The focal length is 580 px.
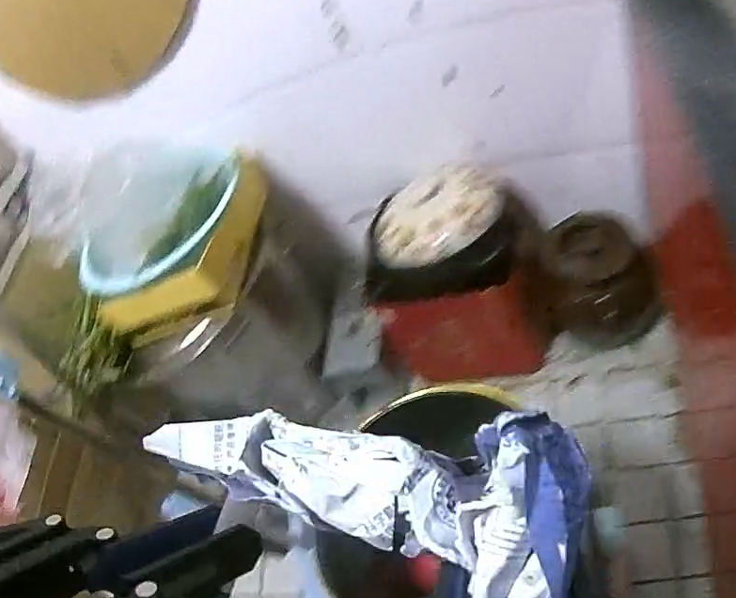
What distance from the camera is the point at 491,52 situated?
856 mm

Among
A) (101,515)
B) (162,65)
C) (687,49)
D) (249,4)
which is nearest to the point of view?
(687,49)

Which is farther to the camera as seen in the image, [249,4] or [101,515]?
[101,515]

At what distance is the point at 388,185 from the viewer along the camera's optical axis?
3.637ft

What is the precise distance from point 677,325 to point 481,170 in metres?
0.467

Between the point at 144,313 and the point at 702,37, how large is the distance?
0.868m

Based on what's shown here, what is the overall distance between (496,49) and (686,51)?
0.609 metres

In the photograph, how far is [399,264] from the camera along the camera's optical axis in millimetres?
945

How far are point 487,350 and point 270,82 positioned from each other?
0.617 meters

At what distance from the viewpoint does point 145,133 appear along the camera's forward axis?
3.449ft

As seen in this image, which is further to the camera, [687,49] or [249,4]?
[249,4]

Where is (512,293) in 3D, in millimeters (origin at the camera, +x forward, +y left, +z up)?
(912, -231, 10)

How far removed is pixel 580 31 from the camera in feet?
2.603

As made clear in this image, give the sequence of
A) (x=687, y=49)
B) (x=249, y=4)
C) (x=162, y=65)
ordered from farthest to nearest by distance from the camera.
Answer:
1. (x=162, y=65)
2. (x=249, y=4)
3. (x=687, y=49)

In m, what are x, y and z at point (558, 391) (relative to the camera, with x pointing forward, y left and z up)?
(1.018, -0.352, -0.168)

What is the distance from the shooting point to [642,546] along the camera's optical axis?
0.773 metres

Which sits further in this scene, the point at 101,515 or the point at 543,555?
the point at 101,515

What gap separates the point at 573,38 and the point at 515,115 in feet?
0.588

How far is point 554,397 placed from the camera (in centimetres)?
101.2

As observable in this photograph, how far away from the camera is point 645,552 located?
764mm

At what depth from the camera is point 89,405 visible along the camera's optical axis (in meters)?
0.979

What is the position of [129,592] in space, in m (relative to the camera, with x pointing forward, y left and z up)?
(0.148, 0.077, -0.081)

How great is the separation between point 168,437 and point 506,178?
3.233 feet
